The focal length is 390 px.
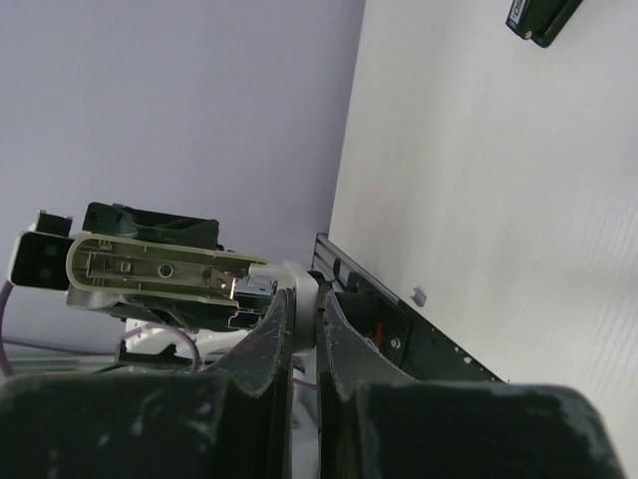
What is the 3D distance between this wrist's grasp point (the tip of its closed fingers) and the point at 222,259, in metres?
0.096

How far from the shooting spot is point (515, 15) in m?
0.317

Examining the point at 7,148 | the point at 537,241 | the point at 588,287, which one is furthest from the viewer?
the point at 7,148

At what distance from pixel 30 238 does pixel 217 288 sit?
0.152m

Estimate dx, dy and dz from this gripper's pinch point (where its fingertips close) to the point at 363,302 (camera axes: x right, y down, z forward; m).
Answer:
(0.067, 0.065, 0.406)

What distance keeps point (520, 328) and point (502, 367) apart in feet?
0.141

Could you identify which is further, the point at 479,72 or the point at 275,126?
the point at 275,126

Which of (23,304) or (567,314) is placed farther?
(23,304)

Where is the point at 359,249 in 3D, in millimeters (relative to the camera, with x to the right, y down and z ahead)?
(68, 12, 655)

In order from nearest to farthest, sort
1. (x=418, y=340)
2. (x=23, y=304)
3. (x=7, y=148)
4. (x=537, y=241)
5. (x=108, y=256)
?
(x=108, y=256) < (x=537, y=241) < (x=418, y=340) < (x=7, y=148) < (x=23, y=304)

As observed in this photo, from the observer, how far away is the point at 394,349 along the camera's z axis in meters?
0.515

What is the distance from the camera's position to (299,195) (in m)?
0.824

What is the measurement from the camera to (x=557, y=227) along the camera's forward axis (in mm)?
309

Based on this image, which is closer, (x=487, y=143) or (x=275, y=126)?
(x=487, y=143)

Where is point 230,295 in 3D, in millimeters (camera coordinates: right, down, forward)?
(-51, 31, 228)

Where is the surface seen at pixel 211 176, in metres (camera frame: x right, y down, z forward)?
(-0.209, -0.130, 0.760)

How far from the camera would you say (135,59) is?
0.668 m

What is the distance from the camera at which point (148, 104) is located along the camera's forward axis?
2.273 ft

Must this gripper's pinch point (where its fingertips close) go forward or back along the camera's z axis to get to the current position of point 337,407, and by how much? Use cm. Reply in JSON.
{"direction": "back", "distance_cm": 10.7}

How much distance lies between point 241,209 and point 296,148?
166mm

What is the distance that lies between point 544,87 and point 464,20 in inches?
6.35

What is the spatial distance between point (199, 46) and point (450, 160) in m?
0.509

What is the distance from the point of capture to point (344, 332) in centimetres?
9.8

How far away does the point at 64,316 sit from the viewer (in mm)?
728

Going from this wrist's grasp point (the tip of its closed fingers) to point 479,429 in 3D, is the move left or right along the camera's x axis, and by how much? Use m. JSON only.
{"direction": "right", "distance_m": 0.017}

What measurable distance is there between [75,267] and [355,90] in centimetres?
63.0

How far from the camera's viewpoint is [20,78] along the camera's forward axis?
24.66 inches
